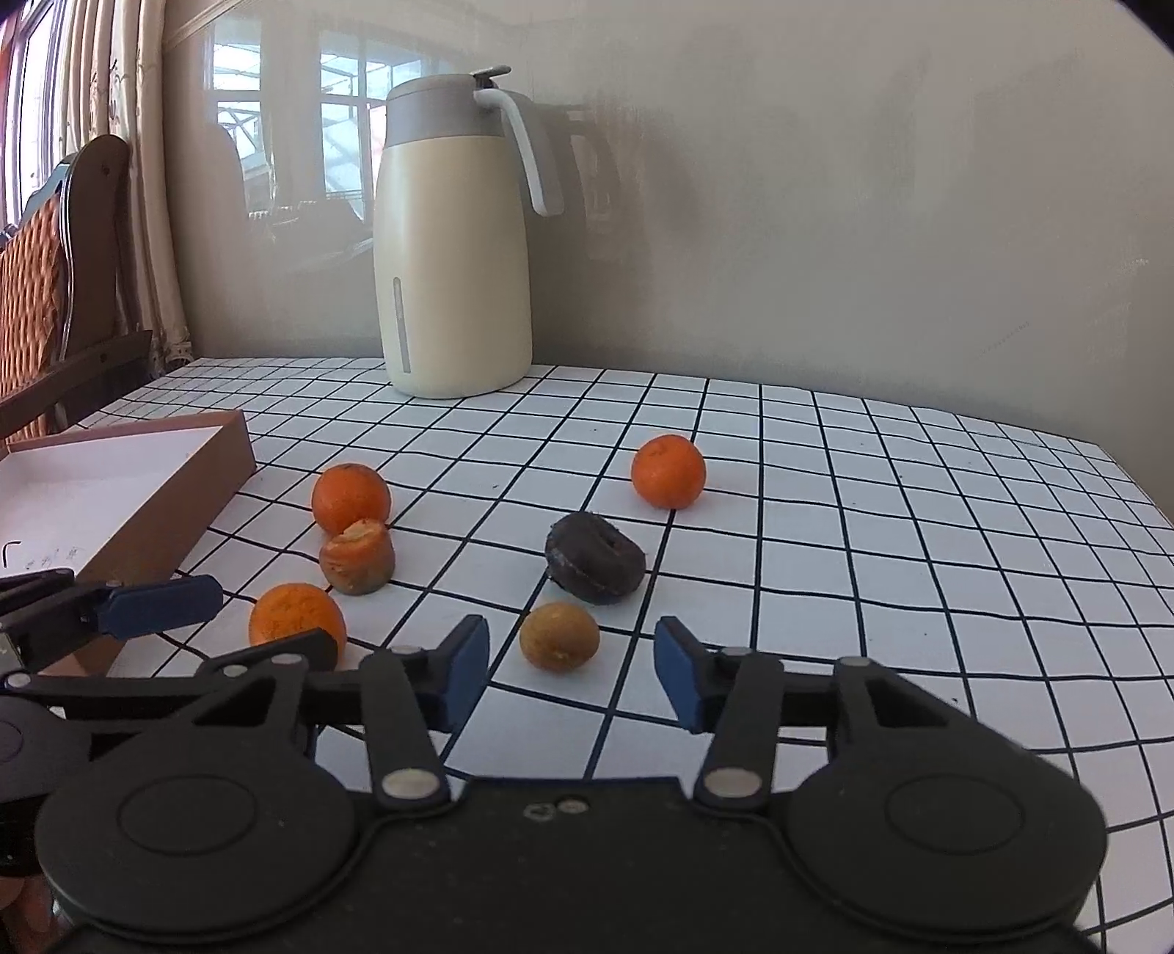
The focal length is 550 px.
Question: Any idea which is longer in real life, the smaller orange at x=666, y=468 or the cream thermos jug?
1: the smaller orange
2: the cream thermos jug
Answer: 2

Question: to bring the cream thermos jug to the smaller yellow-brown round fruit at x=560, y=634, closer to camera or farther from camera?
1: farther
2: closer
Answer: 2

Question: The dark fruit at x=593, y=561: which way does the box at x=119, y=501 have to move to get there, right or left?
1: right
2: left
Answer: 1

